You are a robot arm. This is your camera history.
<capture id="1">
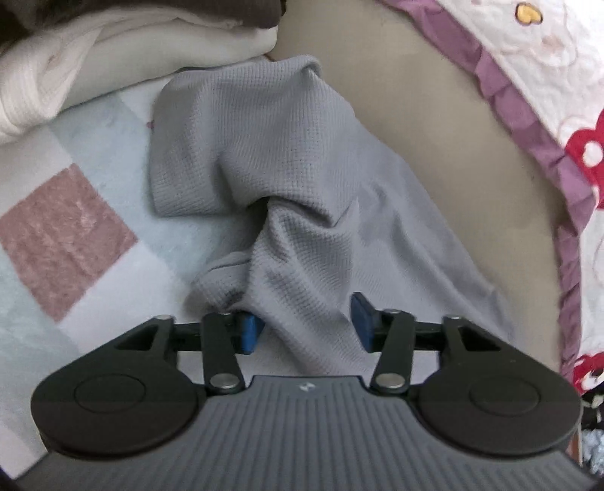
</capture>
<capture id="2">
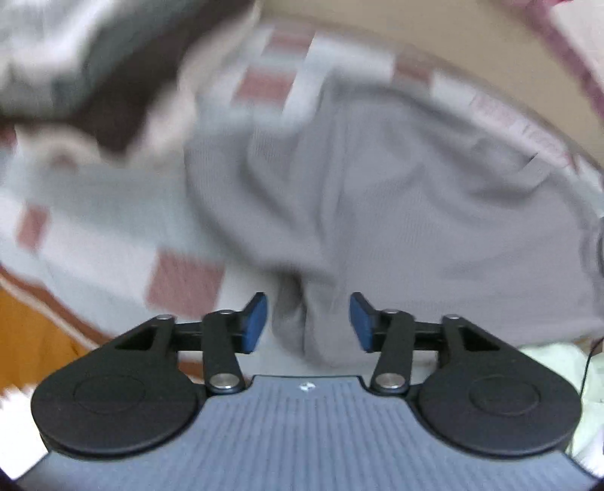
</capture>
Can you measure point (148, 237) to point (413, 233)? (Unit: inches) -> 10.8
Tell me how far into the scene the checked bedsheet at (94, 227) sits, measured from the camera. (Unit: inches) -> 9.9
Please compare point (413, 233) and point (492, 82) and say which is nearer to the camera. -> point (413, 233)
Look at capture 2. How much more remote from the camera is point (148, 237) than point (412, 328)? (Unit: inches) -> 6.5
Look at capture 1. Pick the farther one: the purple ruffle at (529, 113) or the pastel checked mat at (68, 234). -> purple ruffle
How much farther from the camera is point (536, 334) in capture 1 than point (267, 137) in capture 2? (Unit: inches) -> 4.1
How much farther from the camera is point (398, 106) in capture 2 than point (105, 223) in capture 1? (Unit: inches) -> 8.9
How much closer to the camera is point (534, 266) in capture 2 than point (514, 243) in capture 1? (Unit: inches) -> 2.3
